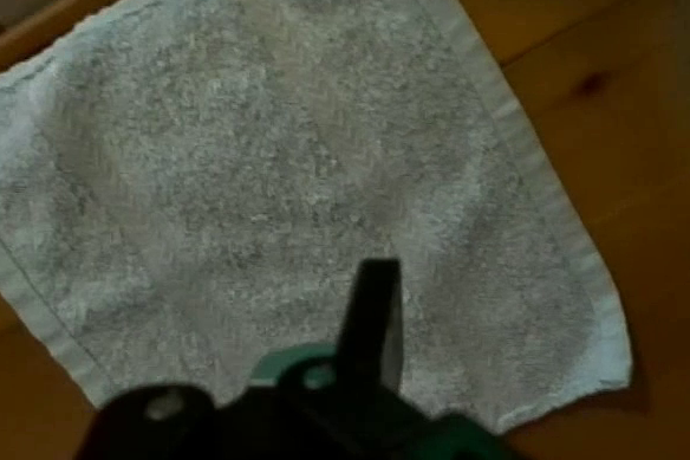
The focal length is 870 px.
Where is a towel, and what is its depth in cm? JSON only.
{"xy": [280, 154], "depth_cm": 35.7}
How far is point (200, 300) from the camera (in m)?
0.38
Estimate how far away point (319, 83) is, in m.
0.35
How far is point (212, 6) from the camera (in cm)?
34.0
